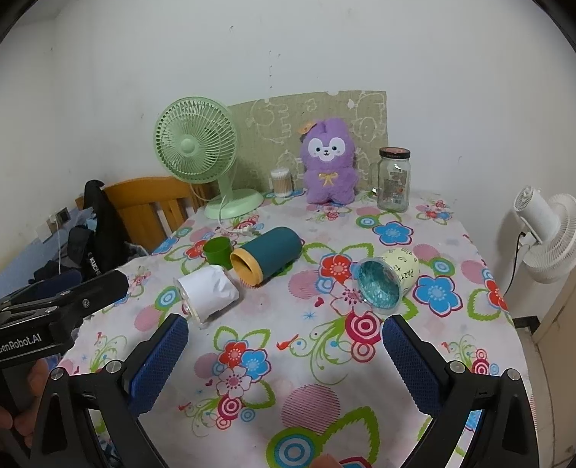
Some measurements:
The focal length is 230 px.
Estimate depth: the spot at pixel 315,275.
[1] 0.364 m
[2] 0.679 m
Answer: 1
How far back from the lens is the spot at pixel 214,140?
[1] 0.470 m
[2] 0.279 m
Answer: 1
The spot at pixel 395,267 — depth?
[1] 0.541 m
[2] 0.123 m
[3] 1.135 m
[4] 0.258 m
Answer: 4
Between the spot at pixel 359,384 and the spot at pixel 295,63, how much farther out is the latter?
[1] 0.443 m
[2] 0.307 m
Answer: 2
